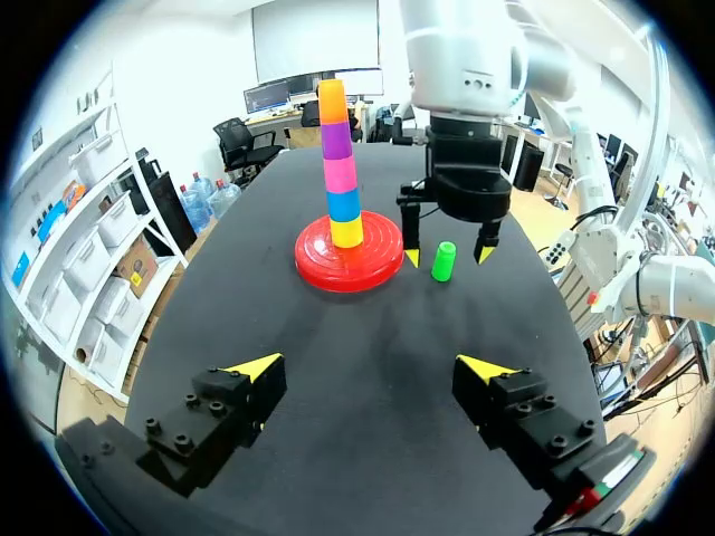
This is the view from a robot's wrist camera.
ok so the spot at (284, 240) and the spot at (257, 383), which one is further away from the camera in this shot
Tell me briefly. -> The spot at (284, 240) lies farther out.
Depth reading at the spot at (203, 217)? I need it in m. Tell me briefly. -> About 1.80 meters.
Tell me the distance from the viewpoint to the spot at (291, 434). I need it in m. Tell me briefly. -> Its depth is about 0.19 meters.
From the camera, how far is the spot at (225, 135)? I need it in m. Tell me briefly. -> I'd estimate 1.81 meters.
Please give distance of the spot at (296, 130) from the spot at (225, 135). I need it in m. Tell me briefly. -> Estimated: 0.90 meters.
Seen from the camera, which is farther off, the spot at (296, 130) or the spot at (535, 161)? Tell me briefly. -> the spot at (535, 161)
